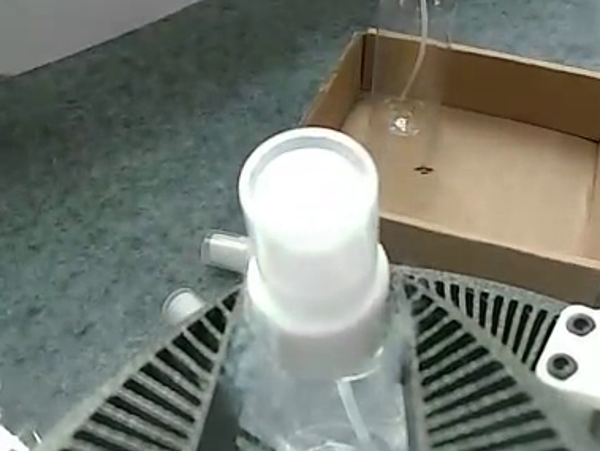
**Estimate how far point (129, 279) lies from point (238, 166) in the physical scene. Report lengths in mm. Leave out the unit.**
95

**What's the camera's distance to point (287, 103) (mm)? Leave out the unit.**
449

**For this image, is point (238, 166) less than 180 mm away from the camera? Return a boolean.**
False

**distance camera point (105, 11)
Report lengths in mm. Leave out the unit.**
482

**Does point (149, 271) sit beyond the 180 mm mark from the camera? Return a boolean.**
True

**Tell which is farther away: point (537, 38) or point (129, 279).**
point (537, 38)

